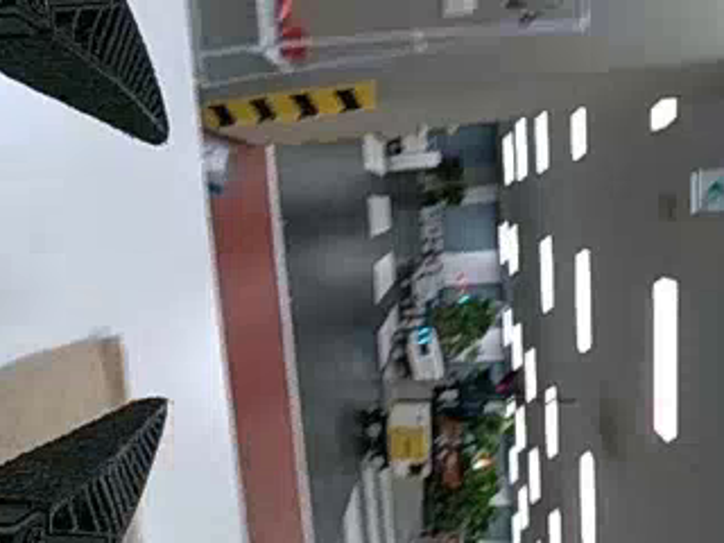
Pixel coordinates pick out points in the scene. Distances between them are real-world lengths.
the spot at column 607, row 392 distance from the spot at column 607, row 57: 4.62 meters
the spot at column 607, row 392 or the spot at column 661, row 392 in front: the spot at column 661, row 392
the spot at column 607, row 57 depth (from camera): 1.82 meters
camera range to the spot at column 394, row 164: 9.18 meters
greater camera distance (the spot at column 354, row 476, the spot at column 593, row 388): the spot at column 593, row 388
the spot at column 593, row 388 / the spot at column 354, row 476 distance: 3.22 meters
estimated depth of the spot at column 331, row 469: 4.09 meters
